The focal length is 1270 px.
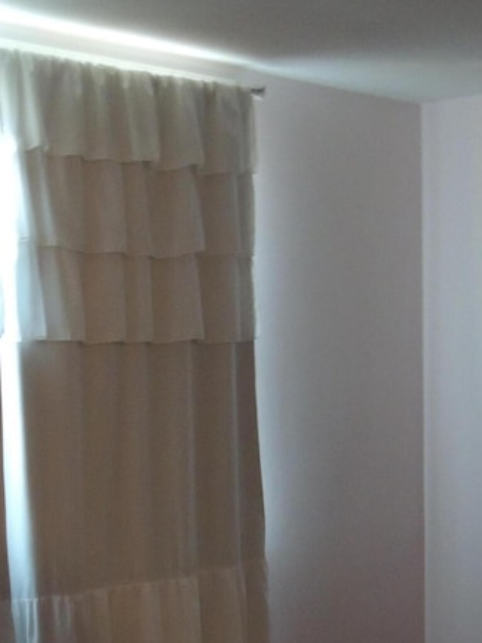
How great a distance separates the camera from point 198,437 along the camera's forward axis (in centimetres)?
392

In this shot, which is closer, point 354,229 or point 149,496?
point 149,496

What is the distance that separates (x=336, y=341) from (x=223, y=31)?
49.6 inches

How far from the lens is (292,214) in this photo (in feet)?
14.4

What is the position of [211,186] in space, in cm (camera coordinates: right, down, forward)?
(-9, -42, 399)

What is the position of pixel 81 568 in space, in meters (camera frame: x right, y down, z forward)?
(-0.45, 0.70, 3.57)

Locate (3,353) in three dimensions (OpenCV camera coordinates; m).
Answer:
(-0.66, 0.09, 3.54)

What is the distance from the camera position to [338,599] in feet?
14.7

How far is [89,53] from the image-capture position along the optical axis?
12.6ft

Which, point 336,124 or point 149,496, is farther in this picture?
point 336,124

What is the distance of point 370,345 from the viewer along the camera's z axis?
4.66 metres

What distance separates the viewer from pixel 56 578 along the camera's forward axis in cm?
352

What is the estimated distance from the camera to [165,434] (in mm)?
3809

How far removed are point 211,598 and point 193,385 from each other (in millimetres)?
661

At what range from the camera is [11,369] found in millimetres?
3534

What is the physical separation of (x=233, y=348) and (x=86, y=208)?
0.68 m

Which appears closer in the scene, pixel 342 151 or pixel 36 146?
pixel 36 146

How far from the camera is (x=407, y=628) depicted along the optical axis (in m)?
4.75

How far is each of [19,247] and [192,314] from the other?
0.59 m

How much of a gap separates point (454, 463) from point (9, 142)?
215 centimetres

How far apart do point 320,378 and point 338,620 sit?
864mm
